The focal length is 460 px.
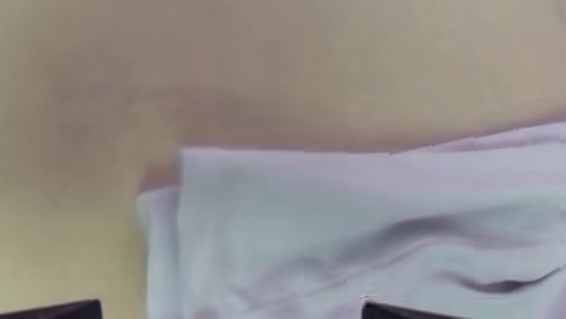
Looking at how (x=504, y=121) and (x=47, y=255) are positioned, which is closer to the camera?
(x=47, y=255)

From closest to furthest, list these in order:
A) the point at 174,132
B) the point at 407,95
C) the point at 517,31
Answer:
the point at 174,132 → the point at 407,95 → the point at 517,31

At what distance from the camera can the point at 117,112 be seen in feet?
0.587

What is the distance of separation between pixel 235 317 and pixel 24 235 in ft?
0.290

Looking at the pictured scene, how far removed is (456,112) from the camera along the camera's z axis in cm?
29.9

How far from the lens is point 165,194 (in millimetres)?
178

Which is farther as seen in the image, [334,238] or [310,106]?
[310,106]

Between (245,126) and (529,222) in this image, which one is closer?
(245,126)

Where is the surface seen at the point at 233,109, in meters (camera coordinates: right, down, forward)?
(-0.022, -0.023, 0.208)

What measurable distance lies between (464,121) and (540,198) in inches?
3.34

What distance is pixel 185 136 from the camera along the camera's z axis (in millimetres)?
191

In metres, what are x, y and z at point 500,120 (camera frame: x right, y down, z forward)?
(0.170, -0.033, 0.330)

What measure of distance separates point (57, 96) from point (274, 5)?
0.128 m

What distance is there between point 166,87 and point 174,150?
0.030 meters

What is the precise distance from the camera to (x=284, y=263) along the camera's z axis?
19.5 cm

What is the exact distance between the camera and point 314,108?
23.2 cm

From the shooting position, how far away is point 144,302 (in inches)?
6.31

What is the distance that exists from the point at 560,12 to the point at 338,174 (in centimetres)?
53.0

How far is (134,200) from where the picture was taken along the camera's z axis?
0.562 feet

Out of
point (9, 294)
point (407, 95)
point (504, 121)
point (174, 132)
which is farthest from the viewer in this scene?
point (504, 121)

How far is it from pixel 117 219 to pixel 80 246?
1.8 cm

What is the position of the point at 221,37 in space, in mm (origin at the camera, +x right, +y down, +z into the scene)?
(-29, -60, 217)

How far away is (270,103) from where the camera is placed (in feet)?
0.720
